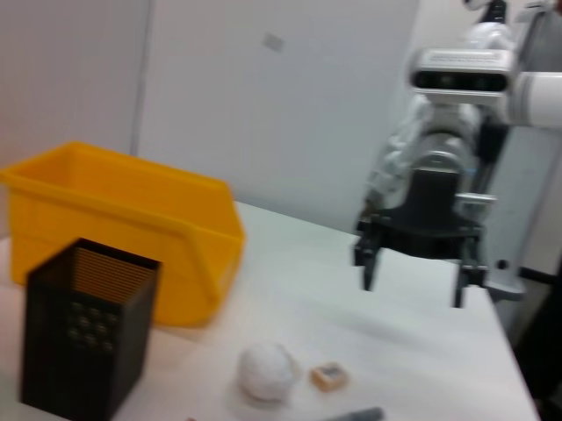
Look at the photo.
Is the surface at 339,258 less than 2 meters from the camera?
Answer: yep
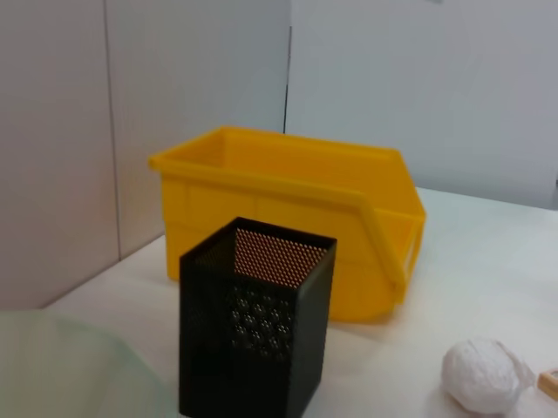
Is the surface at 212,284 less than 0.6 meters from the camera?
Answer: yep
